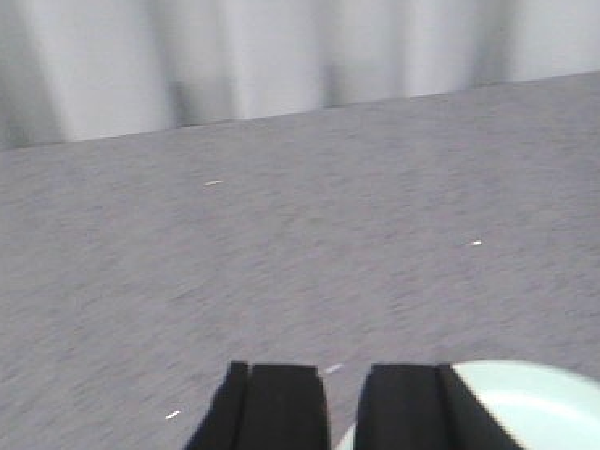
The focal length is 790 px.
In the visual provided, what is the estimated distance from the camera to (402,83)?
0.657 meters

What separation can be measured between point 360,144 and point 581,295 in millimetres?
210

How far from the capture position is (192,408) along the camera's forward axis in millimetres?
441

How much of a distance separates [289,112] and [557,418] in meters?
0.339

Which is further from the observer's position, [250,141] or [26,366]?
[250,141]

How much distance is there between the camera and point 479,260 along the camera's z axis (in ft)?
1.660

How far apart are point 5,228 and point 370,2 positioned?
0.319m

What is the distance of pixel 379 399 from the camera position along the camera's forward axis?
0.103 meters

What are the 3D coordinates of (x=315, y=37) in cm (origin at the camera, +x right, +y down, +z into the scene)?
(1.2, -14.6, 62.0)

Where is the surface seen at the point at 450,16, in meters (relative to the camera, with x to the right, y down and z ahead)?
(0.118, -0.163, 0.618)

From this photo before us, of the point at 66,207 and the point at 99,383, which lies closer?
the point at 99,383

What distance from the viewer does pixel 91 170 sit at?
0.606 m

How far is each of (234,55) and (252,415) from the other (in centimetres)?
53.3

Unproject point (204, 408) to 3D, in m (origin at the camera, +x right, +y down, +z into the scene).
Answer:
(-0.053, 0.101, 0.438)

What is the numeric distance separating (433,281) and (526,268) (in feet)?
0.200

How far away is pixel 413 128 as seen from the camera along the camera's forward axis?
617mm

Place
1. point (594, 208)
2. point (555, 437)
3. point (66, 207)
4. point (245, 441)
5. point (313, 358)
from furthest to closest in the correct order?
1. point (66, 207)
2. point (594, 208)
3. point (313, 358)
4. point (555, 437)
5. point (245, 441)

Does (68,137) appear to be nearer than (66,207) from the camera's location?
No

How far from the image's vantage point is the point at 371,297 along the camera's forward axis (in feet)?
1.604

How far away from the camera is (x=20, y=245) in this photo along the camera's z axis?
55.0 centimetres

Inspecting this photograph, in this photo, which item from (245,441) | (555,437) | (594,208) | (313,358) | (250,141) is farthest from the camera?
(250,141)

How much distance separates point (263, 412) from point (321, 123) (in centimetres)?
54.2

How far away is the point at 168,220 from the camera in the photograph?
0.558 metres
